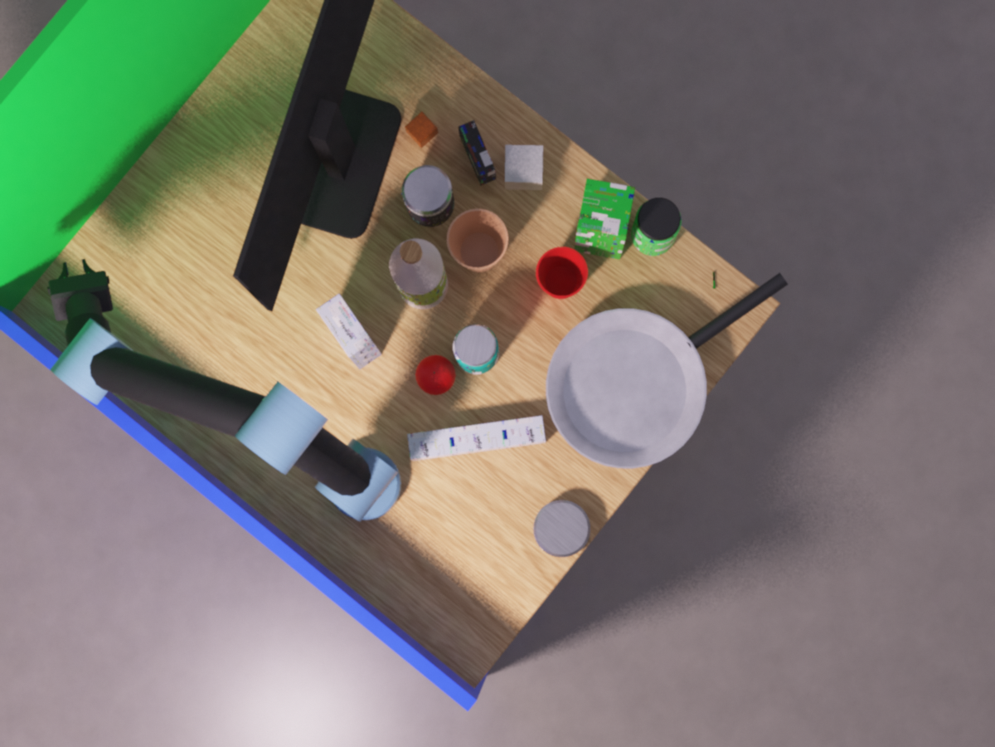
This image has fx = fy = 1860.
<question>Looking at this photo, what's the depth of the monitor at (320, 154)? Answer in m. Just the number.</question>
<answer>2.70</answer>
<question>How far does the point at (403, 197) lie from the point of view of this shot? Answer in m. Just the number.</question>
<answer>2.75</answer>
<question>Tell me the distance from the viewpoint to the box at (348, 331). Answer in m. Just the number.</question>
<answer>2.67</answer>
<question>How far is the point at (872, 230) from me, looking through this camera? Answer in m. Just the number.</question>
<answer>3.52</answer>
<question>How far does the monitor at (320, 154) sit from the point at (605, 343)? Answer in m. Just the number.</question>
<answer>0.52</answer>
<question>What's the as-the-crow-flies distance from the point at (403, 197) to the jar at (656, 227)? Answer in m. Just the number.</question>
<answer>0.38</answer>
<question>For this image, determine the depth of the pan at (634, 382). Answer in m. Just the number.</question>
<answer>2.82</answer>
